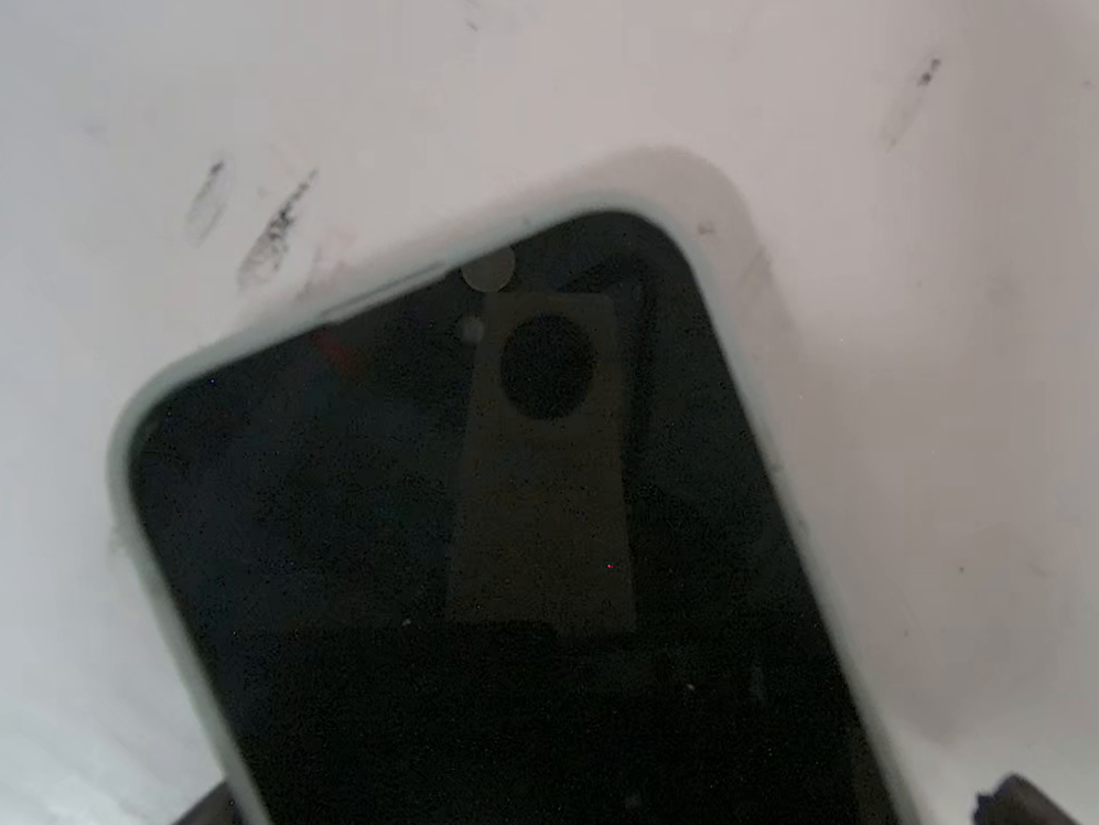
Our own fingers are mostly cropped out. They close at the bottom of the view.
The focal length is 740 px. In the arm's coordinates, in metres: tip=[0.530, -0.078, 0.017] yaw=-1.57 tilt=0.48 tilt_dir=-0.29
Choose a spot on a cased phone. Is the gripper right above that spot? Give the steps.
Cased phone: at (538, 604)
Spot straight below the gripper: (617, 813)
Offset right in the picture ≈ -0.010 m
Offset up in the picture ≈ 0.026 m
Picture right, in the arm's axes = (cos(yaw), sin(yaw)) = (cos(-1.57), sin(-1.57)) = (0.001, -1.000)
Picture up, in the arm's axes = (-sin(yaw), cos(yaw)) = (1.000, 0.001)
Move = offset right × picture right + offset up × picture up = -0.010 × (0.001, -1.000) + 0.026 × (1.000, 0.001) = (0.026, 0.010) m
Target = tip + move = (0.530, -0.078) + (0.026, 0.010) = (0.556, -0.068) m
Distance to move = √(0.026² + 0.010²) = 0.028 m
Lined up (within 0.02 m)? 0.028 ≥ 0.02, so no
